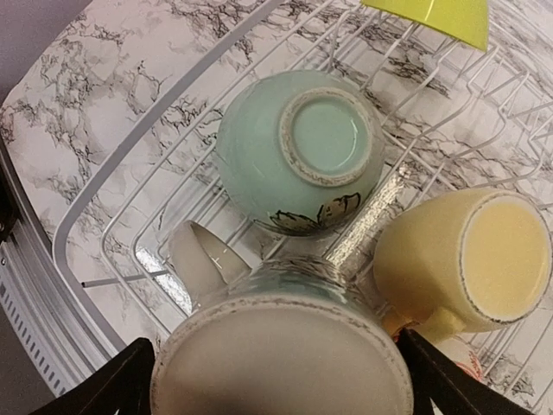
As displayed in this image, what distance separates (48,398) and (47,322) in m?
0.098

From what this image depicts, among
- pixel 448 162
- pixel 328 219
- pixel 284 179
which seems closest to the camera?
pixel 284 179

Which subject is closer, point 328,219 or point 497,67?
point 328,219

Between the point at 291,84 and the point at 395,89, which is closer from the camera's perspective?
the point at 291,84

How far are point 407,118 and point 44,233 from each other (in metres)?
0.400

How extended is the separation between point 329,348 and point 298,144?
0.106 meters

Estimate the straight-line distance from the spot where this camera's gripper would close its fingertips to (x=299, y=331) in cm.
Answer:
3.5

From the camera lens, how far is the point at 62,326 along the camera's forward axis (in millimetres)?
247

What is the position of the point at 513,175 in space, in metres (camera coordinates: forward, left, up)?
(0.215, -0.231, 0.028)

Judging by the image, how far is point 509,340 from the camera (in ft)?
0.606

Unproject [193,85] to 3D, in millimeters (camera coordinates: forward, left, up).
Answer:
(283, 77, 123)

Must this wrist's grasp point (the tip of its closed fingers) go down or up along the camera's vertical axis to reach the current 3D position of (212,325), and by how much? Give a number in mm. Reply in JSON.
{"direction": "up", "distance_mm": 22}

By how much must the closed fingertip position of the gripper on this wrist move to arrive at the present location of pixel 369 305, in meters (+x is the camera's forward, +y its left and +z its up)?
(0.121, -0.077, -0.026)

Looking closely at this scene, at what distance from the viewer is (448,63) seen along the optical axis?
0.248 meters

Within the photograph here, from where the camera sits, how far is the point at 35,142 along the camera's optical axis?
0.311m

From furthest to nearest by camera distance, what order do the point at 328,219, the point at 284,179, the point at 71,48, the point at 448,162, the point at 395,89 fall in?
the point at 71,48 → the point at 395,89 → the point at 448,162 → the point at 328,219 → the point at 284,179

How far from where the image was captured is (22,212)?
11.37 inches

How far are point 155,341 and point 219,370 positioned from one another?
20.2cm

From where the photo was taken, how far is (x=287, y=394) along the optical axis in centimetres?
6.5

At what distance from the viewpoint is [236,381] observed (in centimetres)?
6.7

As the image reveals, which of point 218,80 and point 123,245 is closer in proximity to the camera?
point 123,245

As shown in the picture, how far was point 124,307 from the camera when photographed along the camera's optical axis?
242 mm

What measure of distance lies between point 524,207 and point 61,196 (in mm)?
391

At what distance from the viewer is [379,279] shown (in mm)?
183

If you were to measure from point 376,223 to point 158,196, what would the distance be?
0.191 meters

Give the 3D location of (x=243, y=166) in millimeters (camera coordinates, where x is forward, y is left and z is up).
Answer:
(169, 15, 22)

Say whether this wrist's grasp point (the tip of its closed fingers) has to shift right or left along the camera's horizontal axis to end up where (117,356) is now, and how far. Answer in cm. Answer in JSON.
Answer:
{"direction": "left", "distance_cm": 4.8}
